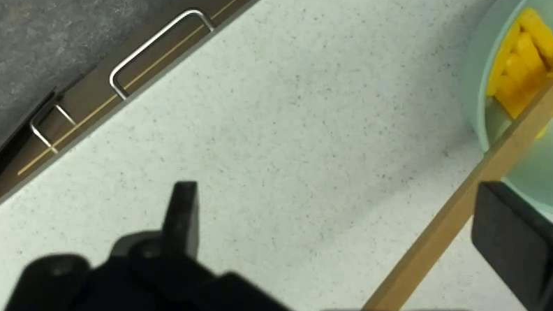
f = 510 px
Input: In terms of distance from the camera, does the surface at (x=331, y=100) exceed the surface at (x=351, y=266)? Yes or no?
Output: No.
Input: Which is nearer to the camera, would you say: the surface at (x=373, y=98) or the surface at (x=484, y=298)?
Output: The surface at (x=373, y=98).
Input: If you stretched a string from the surface at (x=373, y=98) straight to the surface at (x=465, y=104), how long would it be? Roughly is fine. Write numbers in words.
Output: Sixty-three millimetres.
Input: Tell me the distance from the viewpoint to the surface at (x=519, y=71). Roughly is fine. Write numbers in words.
Output: Three hundred sixty-six millimetres.
Input: Distance from camera to the surface at (x=445, y=219): does it exceed 500 millimetres? Yes or no?
Output: No.
Input: Depth reading at the surface at (x=465, y=104)? Roughly is fine. Write numbers in words.
Output: Three hundred sixty-one millimetres.
Input: Say how far the surface at (x=445, y=219) is from the surface at (x=484, y=298). Roughly is fine. Write numbers in words.
Output: Two hundred forty millimetres.
